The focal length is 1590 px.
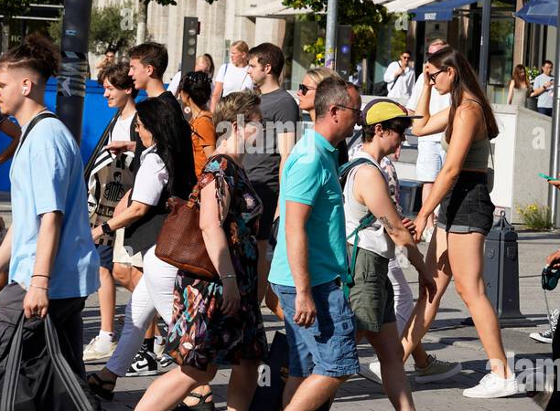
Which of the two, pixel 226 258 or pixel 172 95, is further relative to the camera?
pixel 172 95

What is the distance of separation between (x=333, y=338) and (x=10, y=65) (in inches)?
73.3

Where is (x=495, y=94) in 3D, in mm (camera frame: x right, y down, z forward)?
(5712, -2948, 42171)

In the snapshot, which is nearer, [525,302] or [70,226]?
[70,226]

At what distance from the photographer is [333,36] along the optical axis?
49.9ft

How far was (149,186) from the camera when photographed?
345 inches

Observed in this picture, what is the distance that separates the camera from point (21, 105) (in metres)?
6.53

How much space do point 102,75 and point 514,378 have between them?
11.3 feet

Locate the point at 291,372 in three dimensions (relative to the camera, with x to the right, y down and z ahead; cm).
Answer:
(5, 75, 716)

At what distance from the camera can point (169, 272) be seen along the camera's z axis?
26.3 ft

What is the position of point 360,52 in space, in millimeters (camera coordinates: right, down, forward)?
(1945, -3723, 38593)

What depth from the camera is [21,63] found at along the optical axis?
21.5 feet

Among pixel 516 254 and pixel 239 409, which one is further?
pixel 516 254

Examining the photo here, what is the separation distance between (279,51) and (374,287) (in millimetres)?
3808

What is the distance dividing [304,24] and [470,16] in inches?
358

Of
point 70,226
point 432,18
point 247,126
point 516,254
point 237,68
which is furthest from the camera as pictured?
point 432,18

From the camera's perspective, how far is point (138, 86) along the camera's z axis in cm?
965

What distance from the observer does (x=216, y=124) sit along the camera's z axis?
7.97m

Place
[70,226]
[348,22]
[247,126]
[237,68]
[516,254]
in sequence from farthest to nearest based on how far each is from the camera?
[348,22]
[237,68]
[516,254]
[247,126]
[70,226]

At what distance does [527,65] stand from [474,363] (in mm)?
30442

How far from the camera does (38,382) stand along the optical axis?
6268 mm

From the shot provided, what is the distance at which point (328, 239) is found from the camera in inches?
280

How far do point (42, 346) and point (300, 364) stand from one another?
1323mm
